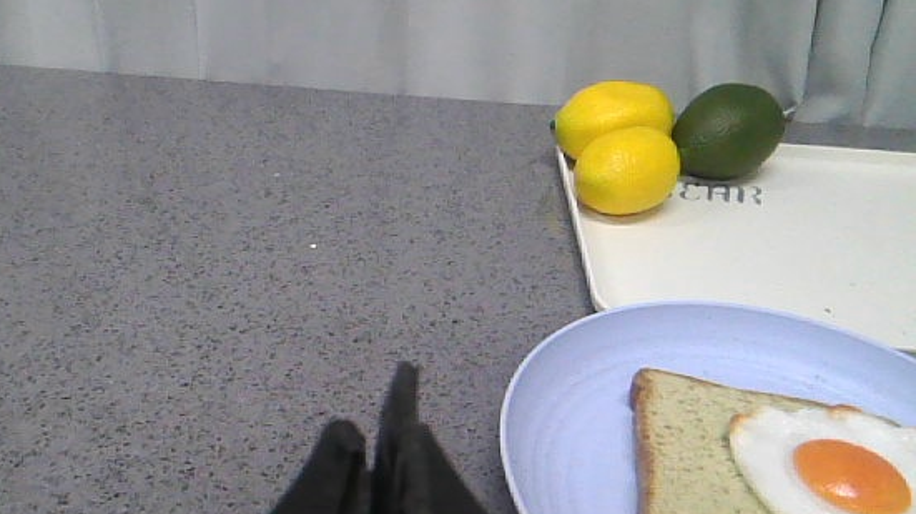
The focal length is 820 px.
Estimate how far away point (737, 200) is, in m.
0.570
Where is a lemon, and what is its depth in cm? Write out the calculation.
Position in the image: (625, 173)
Opposite edges: (574, 170), (679, 170)
Apparent size = 679 − 574 = 105 px
Actual size ≈ 6.6 cm
Depth = focal length × actual size / apparent size = 820 × 6.6 / 105 = 51.5 cm
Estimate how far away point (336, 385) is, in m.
0.394
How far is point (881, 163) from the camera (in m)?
0.624
